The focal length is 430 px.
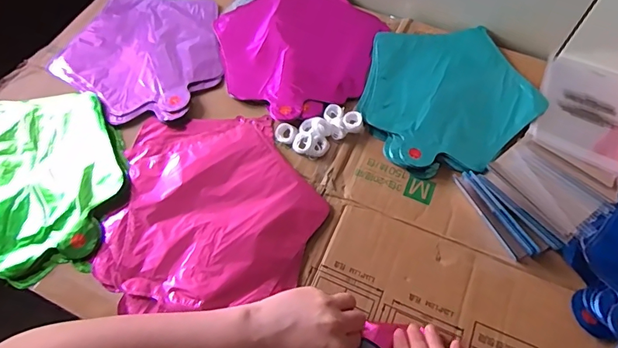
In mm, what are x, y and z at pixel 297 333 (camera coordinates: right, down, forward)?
(-10, 143, 395)

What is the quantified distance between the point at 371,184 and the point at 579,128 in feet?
1.38

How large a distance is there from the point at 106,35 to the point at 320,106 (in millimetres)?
359

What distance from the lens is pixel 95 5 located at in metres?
0.71

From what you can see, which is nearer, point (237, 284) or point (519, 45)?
point (237, 284)

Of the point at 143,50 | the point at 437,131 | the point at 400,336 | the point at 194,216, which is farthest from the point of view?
the point at 143,50

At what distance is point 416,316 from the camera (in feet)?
1.55

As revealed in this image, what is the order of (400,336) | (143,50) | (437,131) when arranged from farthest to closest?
(143,50) > (437,131) > (400,336)

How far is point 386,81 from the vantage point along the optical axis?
61.2 cm

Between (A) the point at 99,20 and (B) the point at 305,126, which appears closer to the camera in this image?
(B) the point at 305,126

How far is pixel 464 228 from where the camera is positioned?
51.8cm

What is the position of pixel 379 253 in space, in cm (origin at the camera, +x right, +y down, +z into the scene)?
(8.1, 9.1, 50.5)

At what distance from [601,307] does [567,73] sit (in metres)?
0.35

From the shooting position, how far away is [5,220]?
0.52 metres

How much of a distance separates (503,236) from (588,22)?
0.36 m

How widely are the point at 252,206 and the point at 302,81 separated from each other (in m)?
0.20

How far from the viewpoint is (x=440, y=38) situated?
0.66 meters

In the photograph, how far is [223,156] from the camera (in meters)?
0.55

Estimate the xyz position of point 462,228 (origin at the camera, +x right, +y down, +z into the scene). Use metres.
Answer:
(0.182, 0.064, 0.518)

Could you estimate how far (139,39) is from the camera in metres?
0.65

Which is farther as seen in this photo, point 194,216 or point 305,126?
point 305,126

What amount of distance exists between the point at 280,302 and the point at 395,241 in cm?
16.7

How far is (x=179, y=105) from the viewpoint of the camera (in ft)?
1.92
